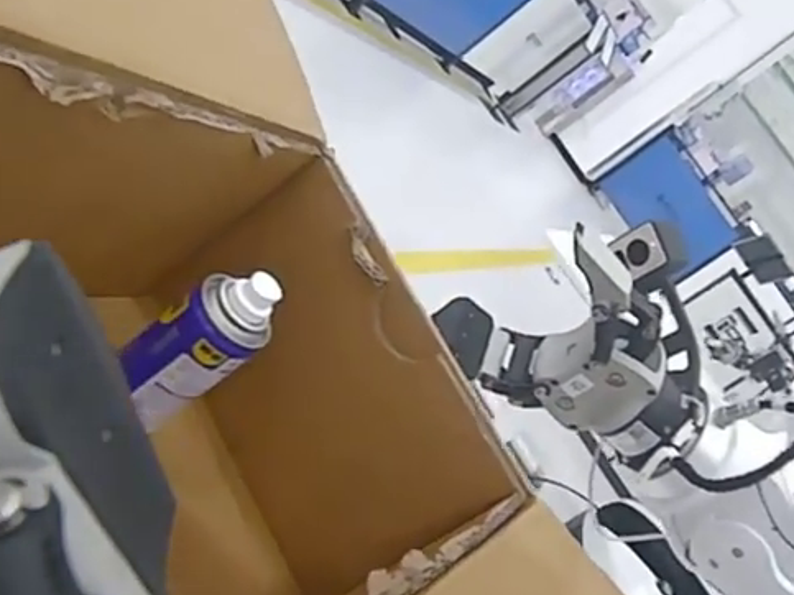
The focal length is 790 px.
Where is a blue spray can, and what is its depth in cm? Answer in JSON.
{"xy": [204, 339], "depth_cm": 35.8}
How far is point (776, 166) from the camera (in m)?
7.517
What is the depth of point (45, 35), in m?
0.283
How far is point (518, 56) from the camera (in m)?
5.778
